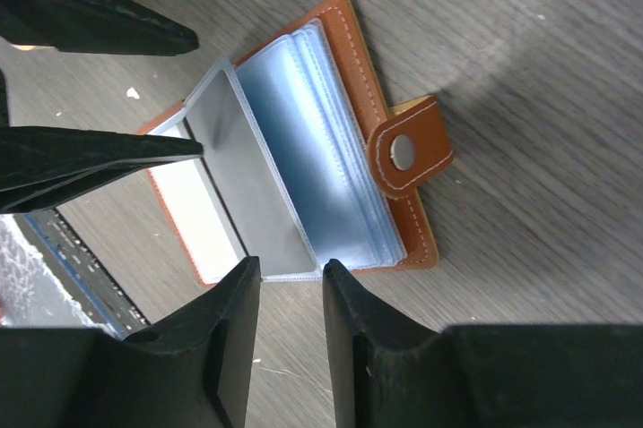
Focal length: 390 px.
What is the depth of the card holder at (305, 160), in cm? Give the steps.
True size ≈ 9.6 cm
Edge pixels: (247, 55), (358, 269)
Apparent size = √((358 − 247)² + (269 − 55)²) = 241 px
Distance from the camera = focal length × true size ÷ apparent size = 390 × 9.6 ÷ 241 = 15.5 cm
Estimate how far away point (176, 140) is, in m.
0.155
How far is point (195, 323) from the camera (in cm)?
8.3
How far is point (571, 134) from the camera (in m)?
0.109
